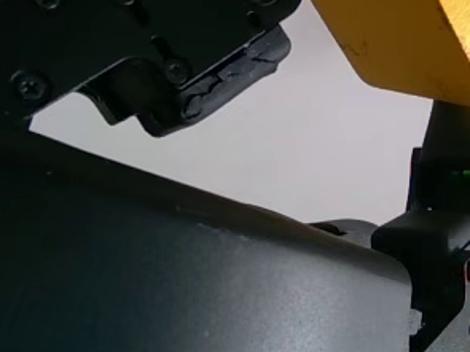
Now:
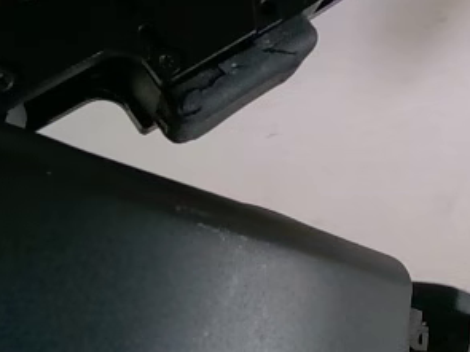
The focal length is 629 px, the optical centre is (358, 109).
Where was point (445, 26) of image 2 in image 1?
hidden
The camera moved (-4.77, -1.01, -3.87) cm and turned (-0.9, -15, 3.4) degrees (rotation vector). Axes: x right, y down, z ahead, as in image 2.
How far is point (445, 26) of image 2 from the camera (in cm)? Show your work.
Match in image 1: hidden, so can't triangulate
Depth ≈ 37.5 cm
